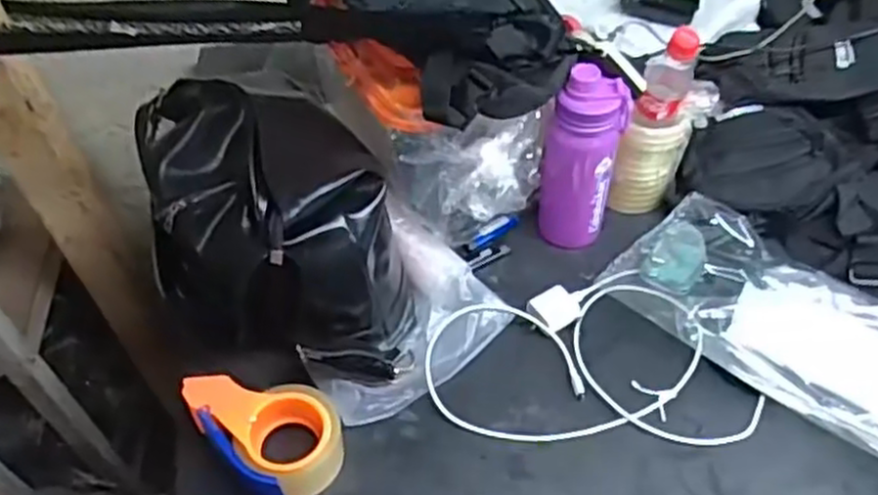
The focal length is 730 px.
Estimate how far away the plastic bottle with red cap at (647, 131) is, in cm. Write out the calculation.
Edges: (691, 26), (627, 214)
Actual span ≈ 22.6 cm
Span in the image = √((691 − 627)² + (214 − 26)²) = 199 px
Distance = focal length × actual span / span in the image = 730 × 22.6 / 199 = 82.9 cm
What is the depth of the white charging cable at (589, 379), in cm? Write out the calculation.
Edges: (428, 388), (765, 397)
Actual span ≈ 35.0 cm
Span in the image = √((765 − 428)² + (397 − 388)²) = 337 px
Distance = focal length × actual span / span in the image = 730 × 35.0 / 337 = 75.8 cm
